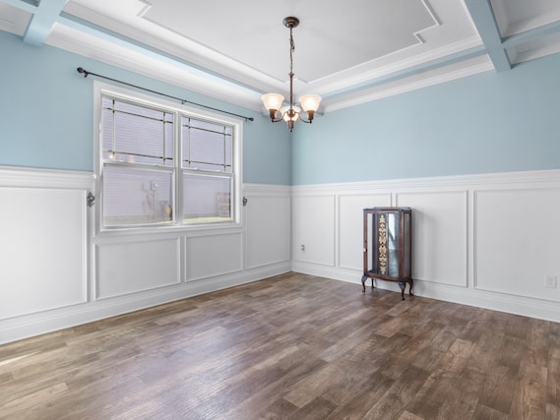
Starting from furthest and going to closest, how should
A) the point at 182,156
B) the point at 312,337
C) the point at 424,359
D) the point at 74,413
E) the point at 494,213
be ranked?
the point at 182,156, the point at 494,213, the point at 312,337, the point at 424,359, the point at 74,413

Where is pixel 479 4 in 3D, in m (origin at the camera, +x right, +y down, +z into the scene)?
(1.39, -1.43, 2.09)

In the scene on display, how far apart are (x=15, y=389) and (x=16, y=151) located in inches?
74.1

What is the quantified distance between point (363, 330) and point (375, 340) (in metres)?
0.21

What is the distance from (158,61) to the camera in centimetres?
336

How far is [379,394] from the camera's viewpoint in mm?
1846

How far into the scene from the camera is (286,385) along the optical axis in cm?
197

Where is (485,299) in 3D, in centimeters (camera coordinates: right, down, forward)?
(229, 100, 333)

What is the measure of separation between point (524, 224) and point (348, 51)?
8.45 ft

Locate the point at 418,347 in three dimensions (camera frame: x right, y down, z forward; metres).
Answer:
(1.12, 1.11, 2.43)

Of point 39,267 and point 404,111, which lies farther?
point 404,111

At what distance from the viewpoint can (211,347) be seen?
2.52 meters

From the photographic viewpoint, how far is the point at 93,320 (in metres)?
3.13

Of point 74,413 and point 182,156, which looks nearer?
point 74,413

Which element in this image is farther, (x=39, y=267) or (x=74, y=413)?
(x=39, y=267)

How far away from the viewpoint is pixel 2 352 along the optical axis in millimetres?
2508

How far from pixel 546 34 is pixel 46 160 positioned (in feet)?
15.0

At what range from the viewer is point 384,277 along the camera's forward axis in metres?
3.83

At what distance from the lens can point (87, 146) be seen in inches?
122

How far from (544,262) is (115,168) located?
14.9 feet

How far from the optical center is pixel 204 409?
1.75 m

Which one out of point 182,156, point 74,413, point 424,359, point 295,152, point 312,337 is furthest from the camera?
point 295,152

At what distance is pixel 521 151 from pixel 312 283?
2958mm
